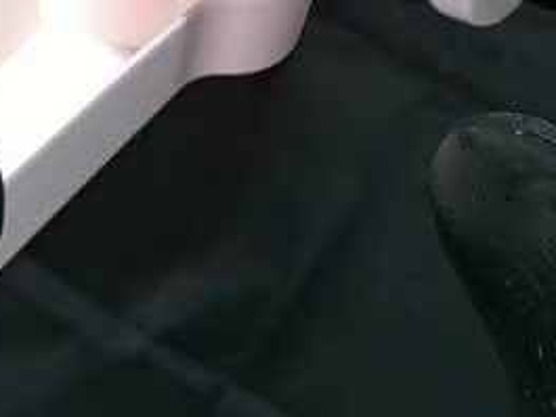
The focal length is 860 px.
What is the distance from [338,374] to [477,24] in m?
0.095

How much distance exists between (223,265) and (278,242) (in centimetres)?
1.7

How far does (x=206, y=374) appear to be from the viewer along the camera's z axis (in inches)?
8.94

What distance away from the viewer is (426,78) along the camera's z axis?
0.936 ft

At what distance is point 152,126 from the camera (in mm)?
264

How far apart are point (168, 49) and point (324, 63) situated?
62 millimetres

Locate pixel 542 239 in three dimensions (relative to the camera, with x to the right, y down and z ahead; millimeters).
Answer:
(23, 2, 82)

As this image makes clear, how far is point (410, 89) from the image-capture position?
11.11 inches

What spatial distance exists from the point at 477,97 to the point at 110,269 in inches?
5.11

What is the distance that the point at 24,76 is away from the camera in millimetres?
244

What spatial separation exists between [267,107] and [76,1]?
2.69 inches

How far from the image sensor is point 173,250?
244mm

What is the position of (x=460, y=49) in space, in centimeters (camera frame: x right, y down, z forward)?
(6.0, -5.4, 29.4)

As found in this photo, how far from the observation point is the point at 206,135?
26.5 cm

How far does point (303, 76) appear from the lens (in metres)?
0.279

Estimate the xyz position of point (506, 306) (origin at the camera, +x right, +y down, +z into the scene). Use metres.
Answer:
(0.022, 0.010, 0.093)

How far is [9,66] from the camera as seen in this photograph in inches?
9.66

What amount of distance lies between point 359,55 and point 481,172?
0.661ft
